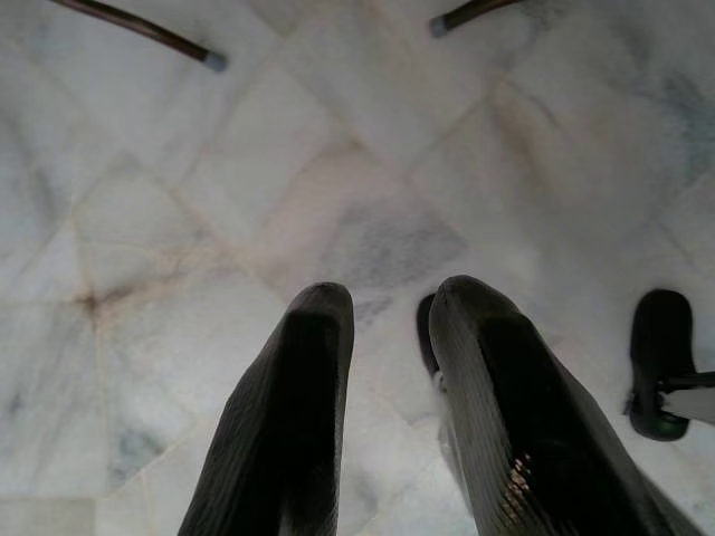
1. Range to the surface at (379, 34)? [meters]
0.663
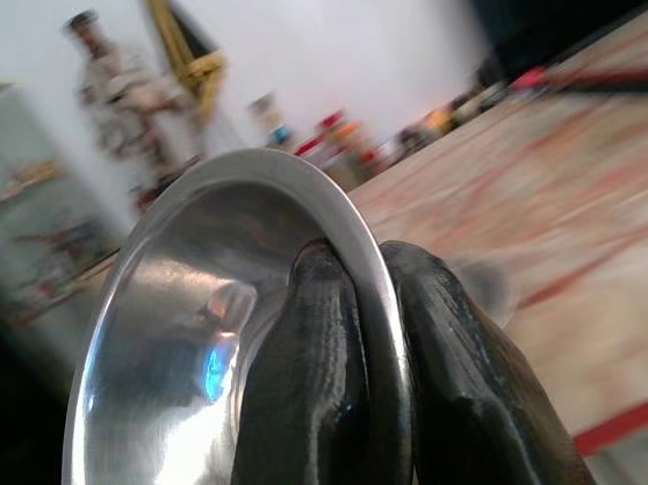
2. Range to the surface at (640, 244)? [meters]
0.391
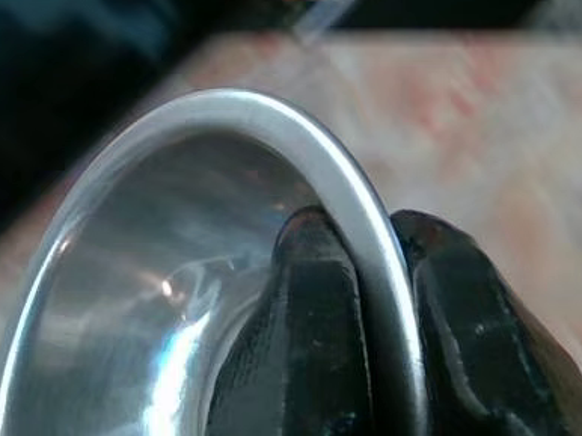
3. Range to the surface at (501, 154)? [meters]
0.296
